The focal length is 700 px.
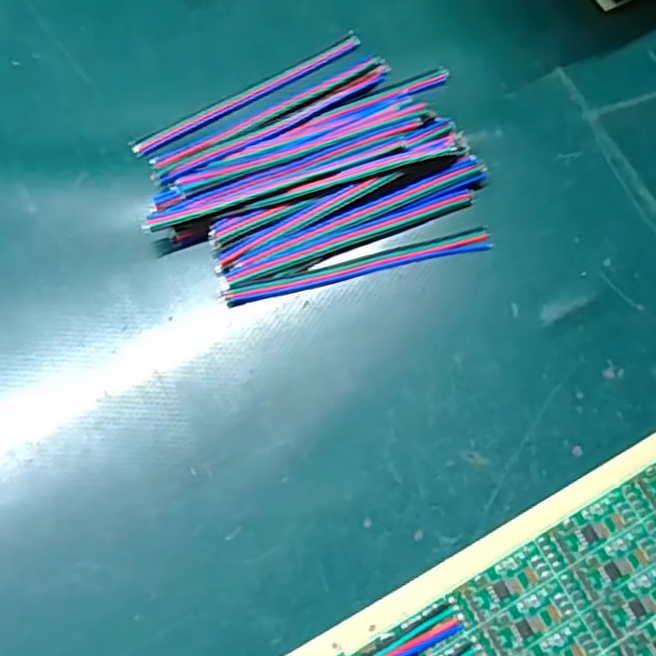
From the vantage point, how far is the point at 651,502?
0.216 m

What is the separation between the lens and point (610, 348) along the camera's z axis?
24.6cm

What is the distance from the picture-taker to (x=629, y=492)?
216 mm

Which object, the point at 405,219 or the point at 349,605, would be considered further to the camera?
the point at 405,219

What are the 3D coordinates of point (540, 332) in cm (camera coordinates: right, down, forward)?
(7.5, 0.1, 24.6)

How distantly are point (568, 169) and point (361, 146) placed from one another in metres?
0.081

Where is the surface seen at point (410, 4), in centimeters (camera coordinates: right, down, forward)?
(3.4, -13.4, 28.8)

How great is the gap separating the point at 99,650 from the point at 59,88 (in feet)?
0.647

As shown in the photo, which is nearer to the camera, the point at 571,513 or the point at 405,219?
the point at 571,513

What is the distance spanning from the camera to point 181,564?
0.215m

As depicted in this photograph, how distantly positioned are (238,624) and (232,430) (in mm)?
58

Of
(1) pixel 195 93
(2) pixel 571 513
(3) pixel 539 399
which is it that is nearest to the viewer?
(2) pixel 571 513

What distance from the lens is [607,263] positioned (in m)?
0.256

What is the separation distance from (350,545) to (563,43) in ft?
0.710

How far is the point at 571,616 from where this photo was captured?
0.670 ft

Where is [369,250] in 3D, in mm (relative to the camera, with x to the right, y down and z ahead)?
(15, -28, 252)

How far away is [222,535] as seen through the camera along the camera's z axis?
0.715 feet

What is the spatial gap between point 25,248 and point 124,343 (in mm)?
50

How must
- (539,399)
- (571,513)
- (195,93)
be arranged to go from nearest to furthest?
1. (571,513)
2. (539,399)
3. (195,93)

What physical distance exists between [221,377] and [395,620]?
3.65 inches

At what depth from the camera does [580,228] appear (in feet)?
0.852

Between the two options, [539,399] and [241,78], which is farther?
[241,78]

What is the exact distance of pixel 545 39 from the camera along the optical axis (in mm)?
287
